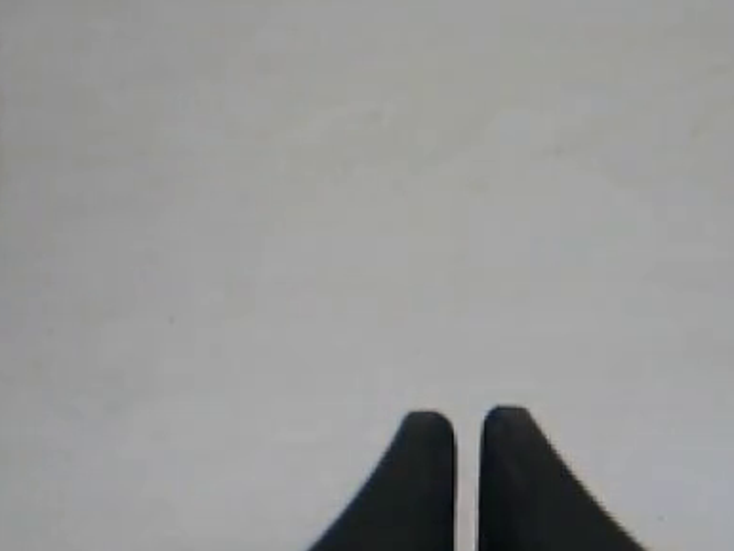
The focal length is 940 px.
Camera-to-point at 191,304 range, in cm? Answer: about 28.4 cm
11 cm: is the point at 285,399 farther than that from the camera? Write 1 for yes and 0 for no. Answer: 1
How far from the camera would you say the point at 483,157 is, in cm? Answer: about 28.6 cm
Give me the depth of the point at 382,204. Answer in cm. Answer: about 28.5 cm
